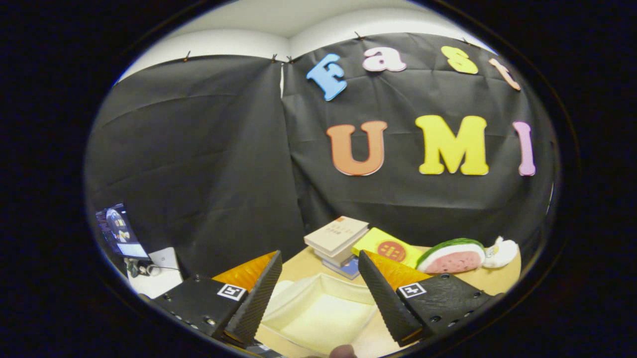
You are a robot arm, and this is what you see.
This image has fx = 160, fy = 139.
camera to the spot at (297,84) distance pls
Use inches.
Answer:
~35.3 inches.
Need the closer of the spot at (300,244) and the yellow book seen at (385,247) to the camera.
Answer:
The yellow book seen at (385,247).
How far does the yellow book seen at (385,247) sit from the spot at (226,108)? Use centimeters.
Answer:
~112.9 centimeters.
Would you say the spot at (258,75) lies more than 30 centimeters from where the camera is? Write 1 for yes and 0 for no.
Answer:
1
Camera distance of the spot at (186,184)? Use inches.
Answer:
~24.1 inches.
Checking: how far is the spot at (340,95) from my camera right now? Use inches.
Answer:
~30.2 inches.
